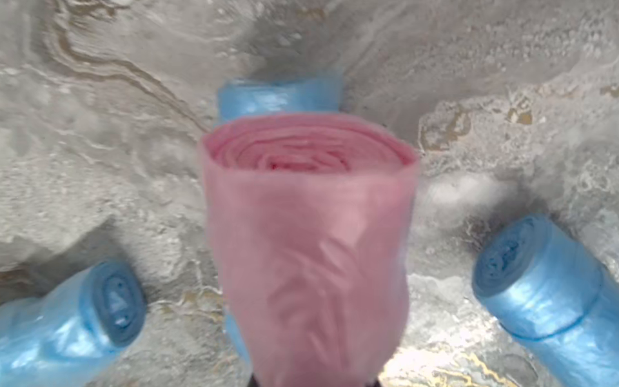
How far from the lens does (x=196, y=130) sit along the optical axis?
0.199 m

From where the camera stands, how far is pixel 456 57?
166 millimetres

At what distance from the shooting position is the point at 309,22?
0.579 feet

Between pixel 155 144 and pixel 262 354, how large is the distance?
15.1cm

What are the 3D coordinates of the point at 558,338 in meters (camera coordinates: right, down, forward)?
(0.081, 0.043, 0.147)

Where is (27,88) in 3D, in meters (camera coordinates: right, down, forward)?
(-0.143, -0.051, 0.218)

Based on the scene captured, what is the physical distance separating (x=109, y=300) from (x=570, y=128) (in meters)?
0.207

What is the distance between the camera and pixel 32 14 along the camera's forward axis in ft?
0.685

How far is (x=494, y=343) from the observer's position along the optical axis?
187mm

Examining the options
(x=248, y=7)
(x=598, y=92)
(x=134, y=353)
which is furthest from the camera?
(x=134, y=353)

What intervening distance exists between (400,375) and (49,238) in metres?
0.186

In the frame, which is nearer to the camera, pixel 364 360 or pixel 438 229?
pixel 364 360

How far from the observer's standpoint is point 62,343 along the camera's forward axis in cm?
20.1

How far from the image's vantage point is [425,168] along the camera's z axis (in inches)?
6.97

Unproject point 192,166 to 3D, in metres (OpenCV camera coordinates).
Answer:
(-0.055, -0.013, 0.204)

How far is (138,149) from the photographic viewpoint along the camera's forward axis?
20.9 cm

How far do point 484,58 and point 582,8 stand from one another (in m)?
0.038

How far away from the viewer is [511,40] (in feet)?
0.524

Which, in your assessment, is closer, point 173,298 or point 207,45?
point 207,45

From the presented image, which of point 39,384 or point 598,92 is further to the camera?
point 39,384

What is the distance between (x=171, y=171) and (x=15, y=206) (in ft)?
0.311

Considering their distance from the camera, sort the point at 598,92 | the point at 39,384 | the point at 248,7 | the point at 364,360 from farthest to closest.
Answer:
the point at 39,384
the point at 248,7
the point at 598,92
the point at 364,360

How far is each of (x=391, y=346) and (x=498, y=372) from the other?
13.1 cm
